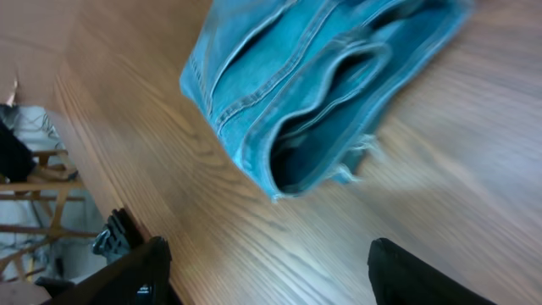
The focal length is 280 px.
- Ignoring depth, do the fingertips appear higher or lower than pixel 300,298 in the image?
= higher
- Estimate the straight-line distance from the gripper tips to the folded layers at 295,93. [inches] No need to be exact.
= 5
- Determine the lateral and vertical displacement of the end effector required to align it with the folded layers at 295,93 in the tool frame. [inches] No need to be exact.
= 1 right / 1 up
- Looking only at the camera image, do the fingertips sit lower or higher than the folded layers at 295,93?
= lower
